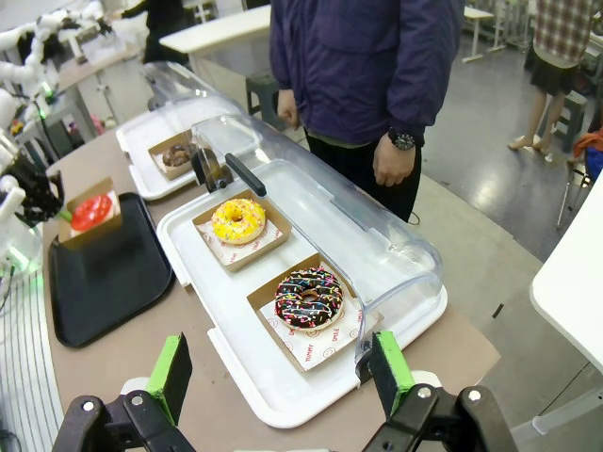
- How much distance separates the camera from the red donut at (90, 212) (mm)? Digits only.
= 542
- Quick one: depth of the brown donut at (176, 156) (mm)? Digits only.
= 761
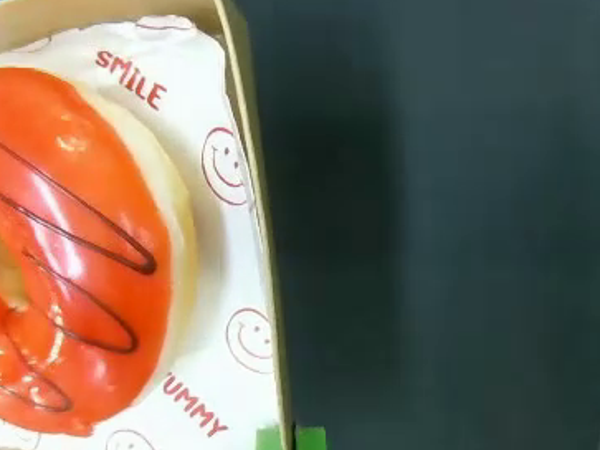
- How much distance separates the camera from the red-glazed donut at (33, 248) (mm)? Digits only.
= 114
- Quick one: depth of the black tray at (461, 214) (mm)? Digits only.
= 205
